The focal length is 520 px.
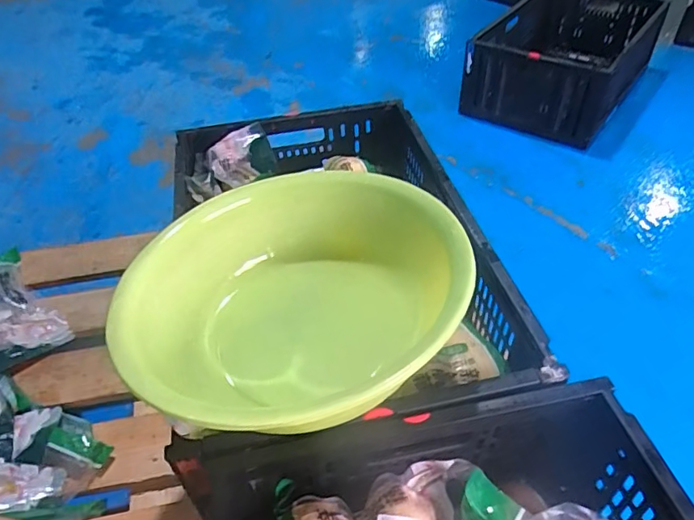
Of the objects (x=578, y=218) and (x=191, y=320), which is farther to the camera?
(x=578, y=218)

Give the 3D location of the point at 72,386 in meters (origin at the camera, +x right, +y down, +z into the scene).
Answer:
(-0.429, 0.197, 0.818)

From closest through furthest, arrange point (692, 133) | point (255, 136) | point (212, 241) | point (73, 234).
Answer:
point (212, 241) → point (255, 136) → point (73, 234) → point (692, 133)

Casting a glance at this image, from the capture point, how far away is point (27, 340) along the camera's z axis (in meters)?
0.883

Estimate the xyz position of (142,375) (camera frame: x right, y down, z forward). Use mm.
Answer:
(-170, 96, 435)

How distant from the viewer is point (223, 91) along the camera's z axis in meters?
1.916

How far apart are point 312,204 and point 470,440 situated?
0.324 m

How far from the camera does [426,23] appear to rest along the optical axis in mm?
2452

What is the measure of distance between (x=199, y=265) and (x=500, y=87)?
120.5cm

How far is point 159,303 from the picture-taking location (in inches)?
21.93

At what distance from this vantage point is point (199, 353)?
56.4cm

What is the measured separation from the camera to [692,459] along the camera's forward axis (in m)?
0.854

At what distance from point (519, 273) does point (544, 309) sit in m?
0.092

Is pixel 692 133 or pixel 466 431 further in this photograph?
pixel 692 133

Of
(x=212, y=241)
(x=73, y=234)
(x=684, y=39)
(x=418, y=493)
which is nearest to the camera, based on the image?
(x=418, y=493)

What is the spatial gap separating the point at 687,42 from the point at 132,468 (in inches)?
89.73

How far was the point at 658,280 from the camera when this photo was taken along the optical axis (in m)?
1.156

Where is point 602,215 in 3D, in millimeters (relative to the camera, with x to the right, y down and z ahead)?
(624, -108, 1279)

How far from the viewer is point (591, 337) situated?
3.417 feet

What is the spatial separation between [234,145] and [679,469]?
2.962 ft

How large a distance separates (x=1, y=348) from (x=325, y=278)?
0.599 metres

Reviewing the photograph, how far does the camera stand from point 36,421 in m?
0.739

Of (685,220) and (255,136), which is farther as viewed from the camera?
(685,220)
